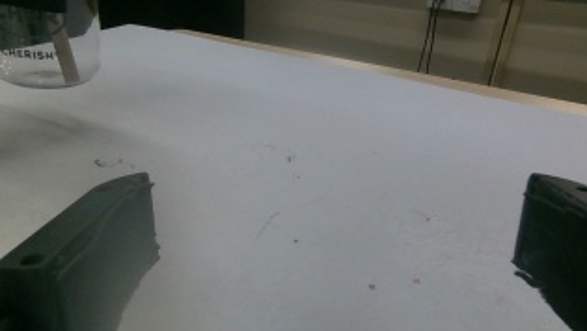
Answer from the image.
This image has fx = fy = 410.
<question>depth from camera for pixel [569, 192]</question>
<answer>~7.7 cm</answer>
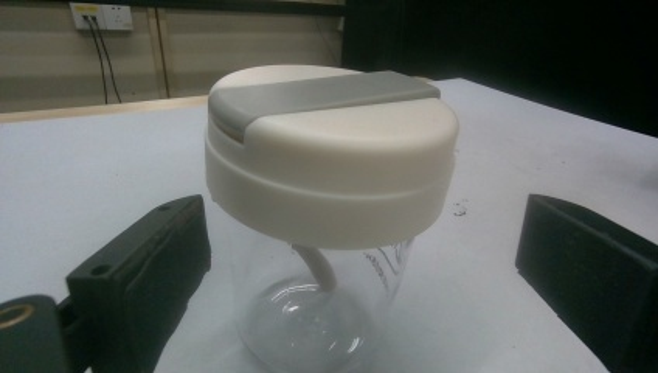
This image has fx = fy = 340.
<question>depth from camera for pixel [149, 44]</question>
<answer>~128.5 cm</answer>
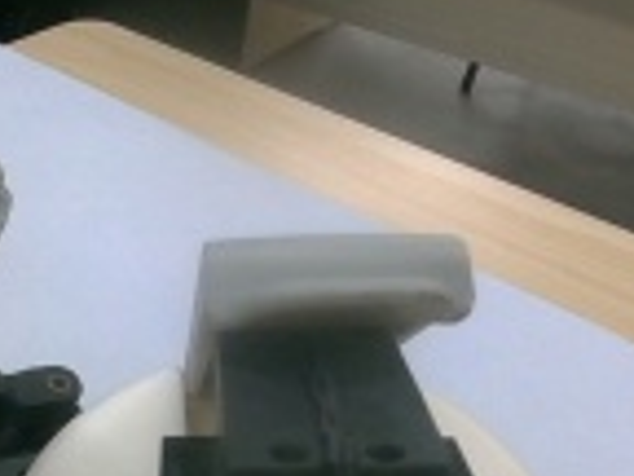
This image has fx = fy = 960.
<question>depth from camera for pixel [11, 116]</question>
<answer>~44.6 cm</answer>
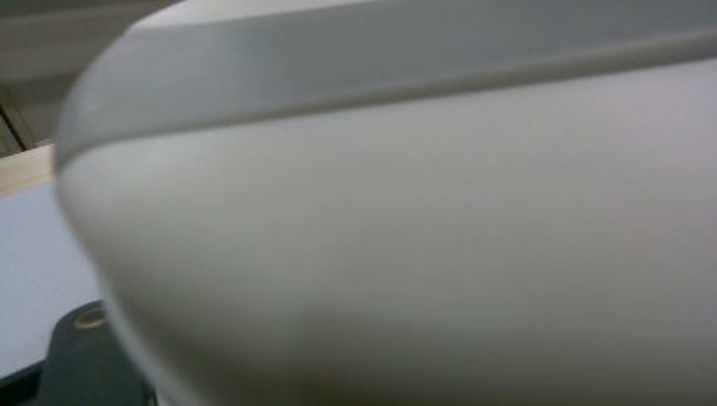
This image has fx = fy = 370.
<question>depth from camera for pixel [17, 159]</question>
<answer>~26.9 cm</answer>
